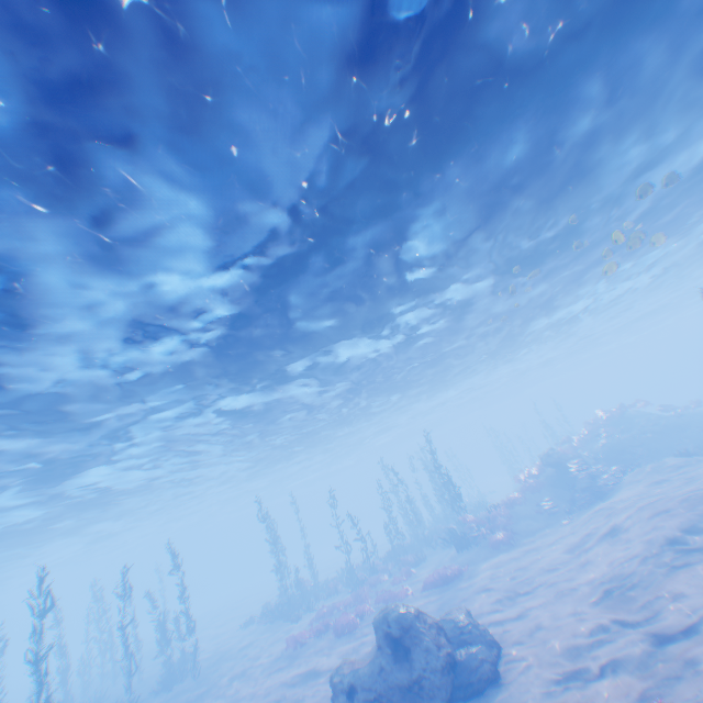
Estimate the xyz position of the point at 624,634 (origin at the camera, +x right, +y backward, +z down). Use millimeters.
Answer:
(6862, -8836, 7110)

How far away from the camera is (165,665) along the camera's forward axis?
22656mm

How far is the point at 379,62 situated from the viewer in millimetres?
6801

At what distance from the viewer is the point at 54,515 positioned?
2658 centimetres

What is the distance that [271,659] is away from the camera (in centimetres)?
1831

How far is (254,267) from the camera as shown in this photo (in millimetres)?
10594

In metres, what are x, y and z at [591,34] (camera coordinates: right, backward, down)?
(5.42, -7.93, -7.15)

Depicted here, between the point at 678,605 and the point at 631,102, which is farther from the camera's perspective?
the point at 631,102

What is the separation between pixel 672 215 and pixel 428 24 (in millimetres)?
20576

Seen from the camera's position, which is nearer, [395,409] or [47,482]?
[47,482]

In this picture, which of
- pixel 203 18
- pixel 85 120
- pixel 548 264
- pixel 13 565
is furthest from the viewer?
pixel 13 565

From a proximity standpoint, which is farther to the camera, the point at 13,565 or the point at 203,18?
the point at 13,565

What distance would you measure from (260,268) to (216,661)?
25.2 meters

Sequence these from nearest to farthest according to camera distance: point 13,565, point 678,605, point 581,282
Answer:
point 678,605 → point 581,282 → point 13,565

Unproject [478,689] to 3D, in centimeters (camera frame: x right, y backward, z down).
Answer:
(339, -939, 902)

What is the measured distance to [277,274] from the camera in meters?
11.3

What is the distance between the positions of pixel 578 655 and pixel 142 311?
49.6ft

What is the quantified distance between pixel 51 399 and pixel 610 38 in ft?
64.8

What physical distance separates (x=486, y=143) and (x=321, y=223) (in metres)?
5.01

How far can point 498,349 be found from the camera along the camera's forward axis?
32312 mm

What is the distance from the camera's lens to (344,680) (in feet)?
33.3

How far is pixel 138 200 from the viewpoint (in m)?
7.46

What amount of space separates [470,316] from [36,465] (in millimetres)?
24535
